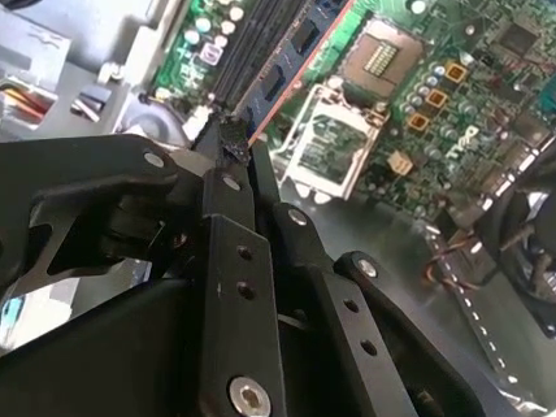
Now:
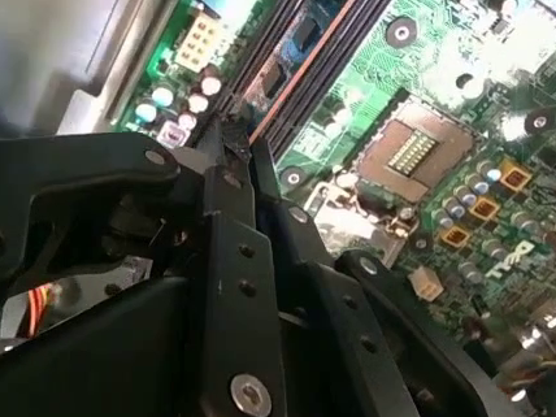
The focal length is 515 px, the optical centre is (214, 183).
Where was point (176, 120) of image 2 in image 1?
[212, 41]
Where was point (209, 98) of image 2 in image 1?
[235, 22]
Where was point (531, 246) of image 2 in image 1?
[477, 129]
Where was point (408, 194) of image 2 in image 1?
[380, 91]
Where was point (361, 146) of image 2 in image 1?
[343, 55]
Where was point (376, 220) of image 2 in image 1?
[357, 111]
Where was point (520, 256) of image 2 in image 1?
[469, 138]
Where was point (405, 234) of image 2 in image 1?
[381, 122]
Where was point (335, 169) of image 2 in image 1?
[326, 74]
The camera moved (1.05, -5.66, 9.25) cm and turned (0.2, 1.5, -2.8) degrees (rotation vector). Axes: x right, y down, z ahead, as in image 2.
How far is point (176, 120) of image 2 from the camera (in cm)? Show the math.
Same point in image 1: (212, 41)
Lens distortion: small
Without the rotation = (212, 41) rotated by (-0.2, -1.5, 2.8) degrees = (205, 43)
Disparity in y = 43 - 120 = -77 px
Pixels from centre = 43 - 183 = -140 px
Depth = (focal length * move down - pixels from centre * move ahead) / disparity = (515 * (-5.66) - (-140) * 9.25) / (-77) = (-2914.9 - (-1295)) / (-77) = -1619.9 / (-77) = 21.0 cm
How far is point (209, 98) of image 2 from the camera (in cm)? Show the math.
Same point in image 1: (235, 22)
Lens distortion: small
Without the rotation = (235, 22) rotated by (-0.2, -1.5, 2.8) degrees = (229, 25)
Disparity in y = 25 - 98 = -73 px
Pixels from centre = 25 - 183 = -158 px
Depth = (focal length * move down - pixels from centre * move ahead) / disparity = (515 * (-5.66) - (-158) * 9.25) / (-73) = (-2914.9 - (-1461.5)) / (-73) = -1453.4 / (-73) = 19.9 cm
